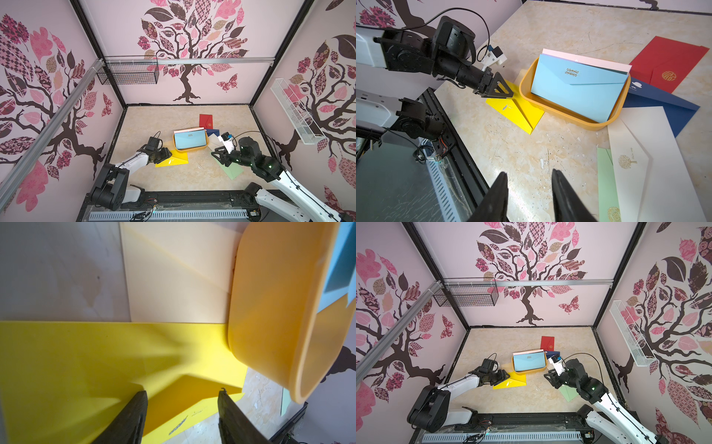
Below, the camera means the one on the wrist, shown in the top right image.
The horizontal and vertical correction to target the light green envelope at (604, 182) is 15 centimeters to the right and 15 centimeters down.
Only counting the approach direction, the light green envelope at (604, 182) is forward of the fingertip plane by 10 centimeters.
